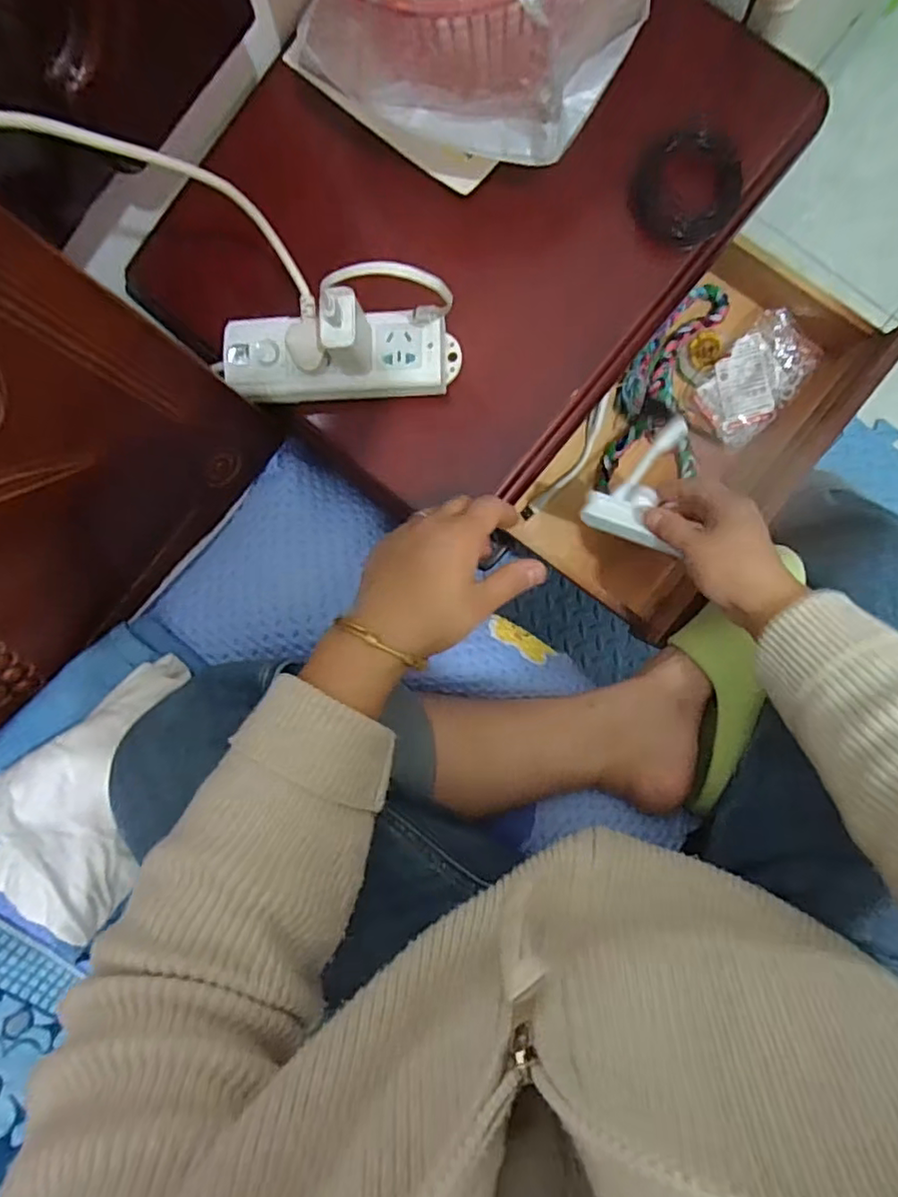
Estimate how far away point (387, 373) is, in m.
0.454
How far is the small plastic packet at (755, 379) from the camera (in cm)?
62.3
